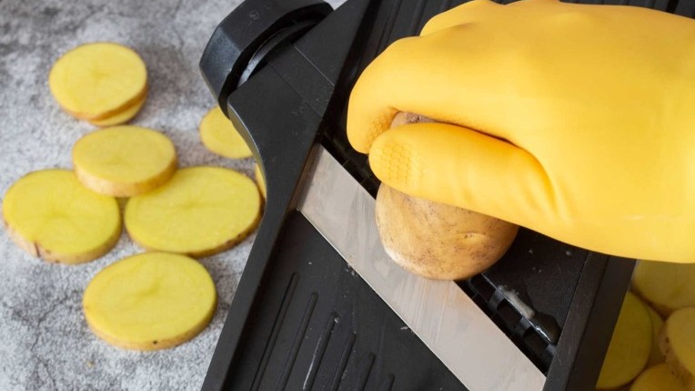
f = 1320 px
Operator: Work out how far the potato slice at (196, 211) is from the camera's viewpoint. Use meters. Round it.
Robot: Depth: 0.61 m.
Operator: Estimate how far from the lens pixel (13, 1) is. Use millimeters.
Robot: Looks like 713 mm.
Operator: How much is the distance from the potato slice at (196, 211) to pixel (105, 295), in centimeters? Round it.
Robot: Around 6 cm.
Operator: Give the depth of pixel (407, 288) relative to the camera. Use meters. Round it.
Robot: It's roughly 0.50 m from the lens.
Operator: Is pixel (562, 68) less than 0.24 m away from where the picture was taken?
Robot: no
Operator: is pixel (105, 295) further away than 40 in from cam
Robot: no
